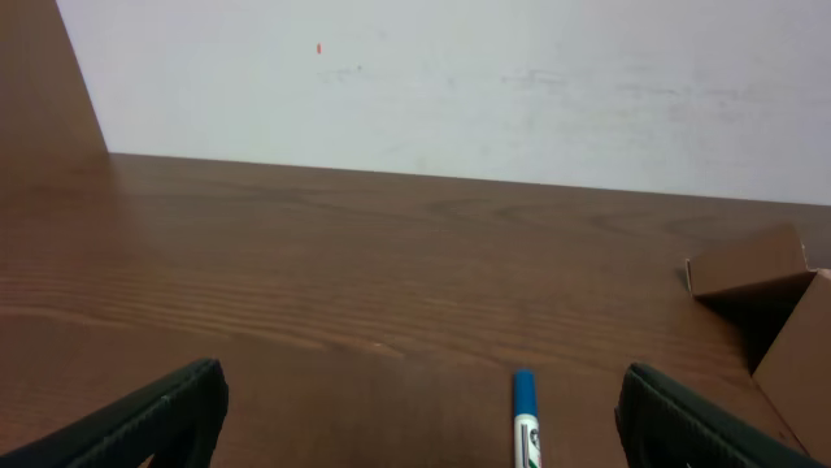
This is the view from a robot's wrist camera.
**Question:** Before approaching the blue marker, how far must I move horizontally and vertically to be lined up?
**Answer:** right by 67 millimeters, then down by 148 millimeters

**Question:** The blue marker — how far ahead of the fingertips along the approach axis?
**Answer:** 110 millimeters

